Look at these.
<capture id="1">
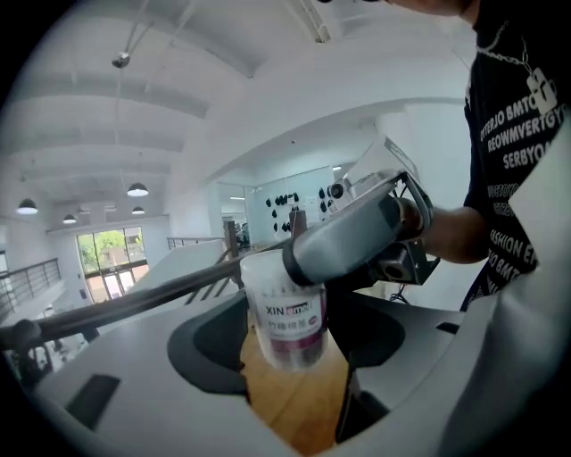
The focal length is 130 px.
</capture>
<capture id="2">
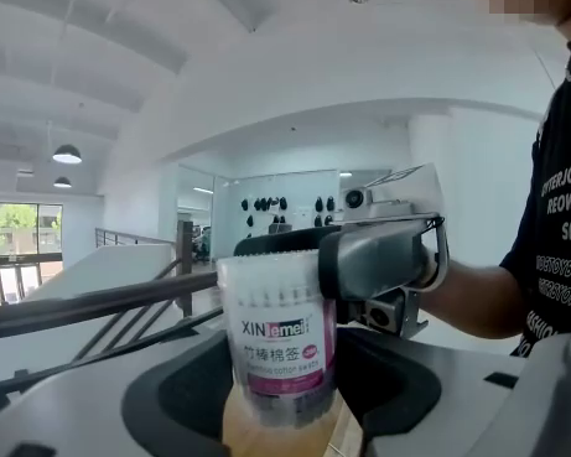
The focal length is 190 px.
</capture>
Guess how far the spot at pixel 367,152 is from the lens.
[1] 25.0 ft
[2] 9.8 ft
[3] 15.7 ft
[2]
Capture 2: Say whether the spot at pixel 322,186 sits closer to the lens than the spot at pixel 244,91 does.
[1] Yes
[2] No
[2]
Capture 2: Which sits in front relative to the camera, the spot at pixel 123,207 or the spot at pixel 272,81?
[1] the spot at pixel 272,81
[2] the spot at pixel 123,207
[1]
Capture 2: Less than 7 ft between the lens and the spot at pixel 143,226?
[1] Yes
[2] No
[2]
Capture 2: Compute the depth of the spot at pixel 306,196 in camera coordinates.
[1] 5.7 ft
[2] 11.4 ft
[2]
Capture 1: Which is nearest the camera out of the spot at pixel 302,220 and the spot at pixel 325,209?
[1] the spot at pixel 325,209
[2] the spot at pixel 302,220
[2]
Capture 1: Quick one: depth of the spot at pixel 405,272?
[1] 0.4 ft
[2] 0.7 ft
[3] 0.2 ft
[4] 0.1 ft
[1]
